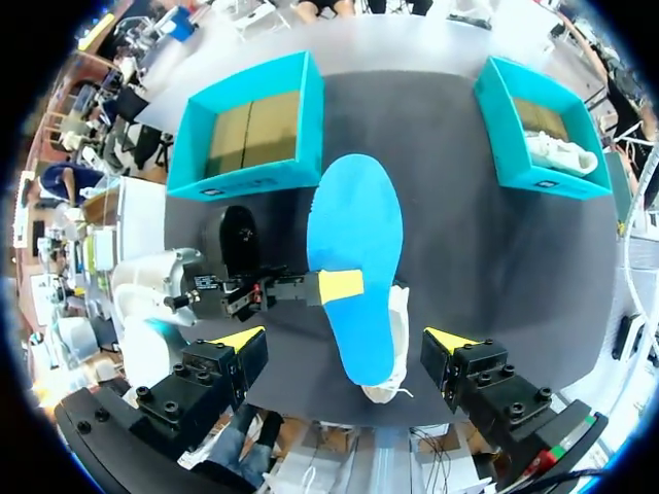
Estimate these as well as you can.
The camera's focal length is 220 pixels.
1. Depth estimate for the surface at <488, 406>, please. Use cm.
4.4 centimeters
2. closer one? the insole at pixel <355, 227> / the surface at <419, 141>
The insole at pixel <355, 227>
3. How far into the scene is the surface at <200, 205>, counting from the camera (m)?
0.524 meters
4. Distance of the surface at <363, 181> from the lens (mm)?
197 millimeters
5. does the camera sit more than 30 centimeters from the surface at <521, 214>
Yes
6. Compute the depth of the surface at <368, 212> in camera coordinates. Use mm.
194 millimeters
